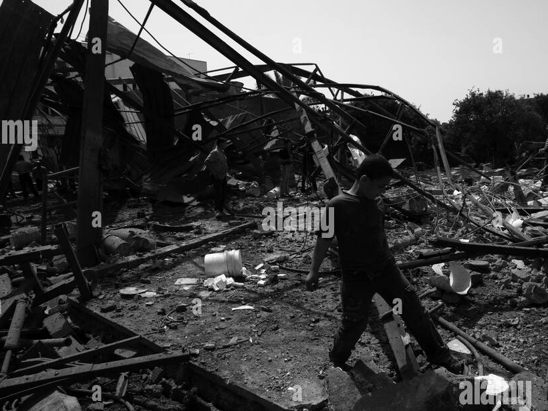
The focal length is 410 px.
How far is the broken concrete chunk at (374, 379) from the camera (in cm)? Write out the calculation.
Edges: (358, 359), (373, 392)
True size: about 30.2 cm
Apparent size = sqrt((373 - 358)^2 + (392 - 359)^2) = 36 px
Distance from the camera = focal length * true size / apparent size = 410 * 30.2 / 36 = 343.9 cm
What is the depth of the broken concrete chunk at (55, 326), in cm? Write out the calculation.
Edges: (43, 325), (70, 325)
True size: about 30.5 cm
Apparent size = 70 - 43 = 27 px
Distance from the camera = focal length * true size / apparent size = 410 * 30.5 / 27 = 463.1 cm
